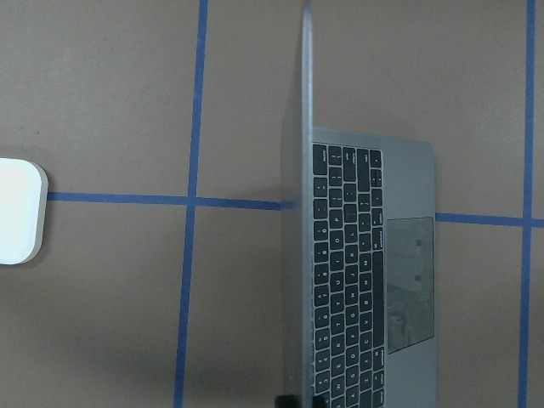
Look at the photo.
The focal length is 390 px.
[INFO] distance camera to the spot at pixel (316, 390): 38 cm
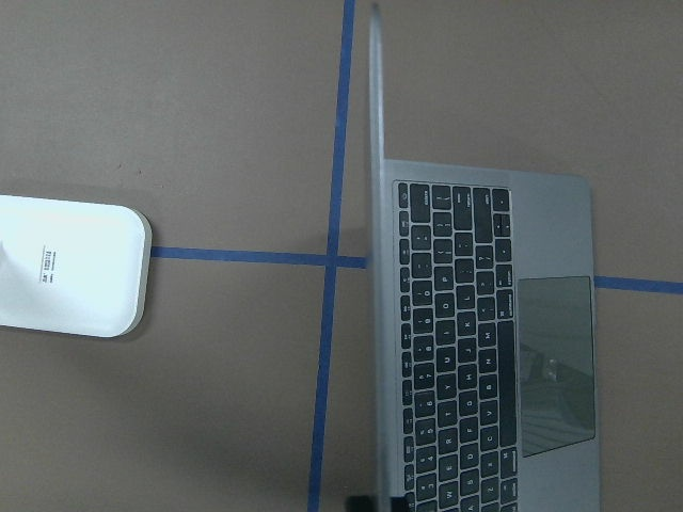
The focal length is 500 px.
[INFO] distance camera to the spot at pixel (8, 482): 46 cm
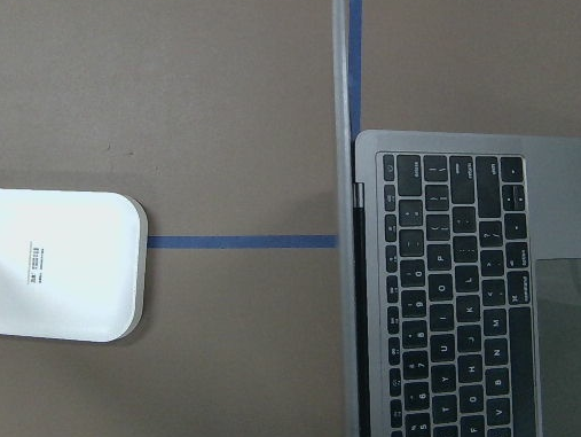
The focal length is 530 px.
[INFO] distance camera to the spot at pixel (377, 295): 37 cm
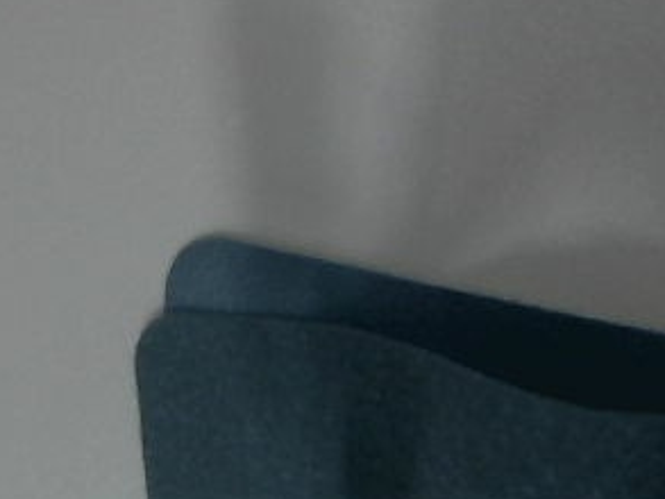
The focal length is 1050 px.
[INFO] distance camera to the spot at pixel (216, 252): 18 cm
